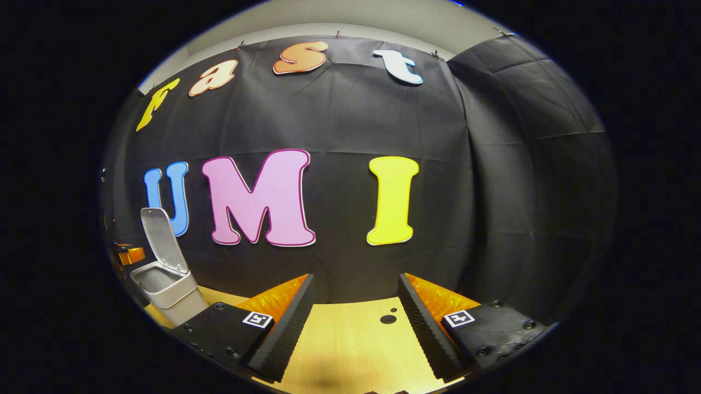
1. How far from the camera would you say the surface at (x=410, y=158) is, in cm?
54.9 centimetres
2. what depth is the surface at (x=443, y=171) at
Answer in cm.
59.0 centimetres
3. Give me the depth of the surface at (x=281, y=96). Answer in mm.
441 millimetres
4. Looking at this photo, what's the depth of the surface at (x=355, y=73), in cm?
48.6 centimetres
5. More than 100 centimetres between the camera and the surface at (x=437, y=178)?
nope
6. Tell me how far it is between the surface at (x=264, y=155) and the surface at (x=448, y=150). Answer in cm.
65.3 centimetres
